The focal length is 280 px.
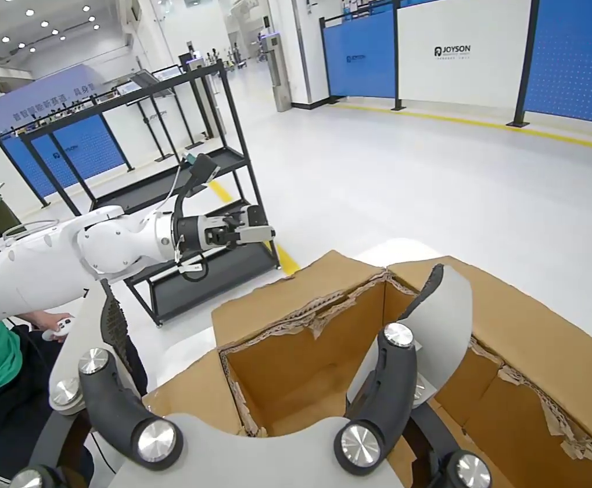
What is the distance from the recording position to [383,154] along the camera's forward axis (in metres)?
2.61

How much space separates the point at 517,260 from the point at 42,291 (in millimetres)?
1721

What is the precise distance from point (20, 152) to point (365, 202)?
3934 millimetres

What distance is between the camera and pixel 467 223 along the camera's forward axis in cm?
164.4

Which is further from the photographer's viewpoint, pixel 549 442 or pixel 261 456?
pixel 549 442

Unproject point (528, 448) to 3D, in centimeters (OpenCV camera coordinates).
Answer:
(21.5, 18.7, 24.7)

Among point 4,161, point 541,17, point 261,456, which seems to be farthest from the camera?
point 4,161

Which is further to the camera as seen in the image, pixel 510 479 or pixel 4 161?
pixel 4 161

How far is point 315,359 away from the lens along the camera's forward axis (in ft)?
1.25

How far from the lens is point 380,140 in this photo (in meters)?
2.88

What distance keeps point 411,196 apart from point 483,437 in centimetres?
183.9

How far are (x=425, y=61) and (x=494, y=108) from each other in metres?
0.86

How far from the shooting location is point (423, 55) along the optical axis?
299.0 cm

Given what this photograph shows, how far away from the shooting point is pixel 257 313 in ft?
1.15

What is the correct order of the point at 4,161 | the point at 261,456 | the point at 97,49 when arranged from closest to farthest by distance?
the point at 261,456 < the point at 4,161 < the point at 97,49

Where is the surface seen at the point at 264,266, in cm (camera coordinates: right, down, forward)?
(-20.5, 13.5, 159.6)

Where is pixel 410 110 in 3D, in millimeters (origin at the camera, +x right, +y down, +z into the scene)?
(1337, -1588, 3433)

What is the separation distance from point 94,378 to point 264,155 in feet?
10.75

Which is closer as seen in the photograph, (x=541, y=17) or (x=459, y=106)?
(x=541, y=17)

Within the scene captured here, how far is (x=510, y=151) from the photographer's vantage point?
2194 millimetres

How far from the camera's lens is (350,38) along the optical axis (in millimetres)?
3661

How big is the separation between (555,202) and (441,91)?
6.376 ft

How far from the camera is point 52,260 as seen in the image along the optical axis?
0.33 metres
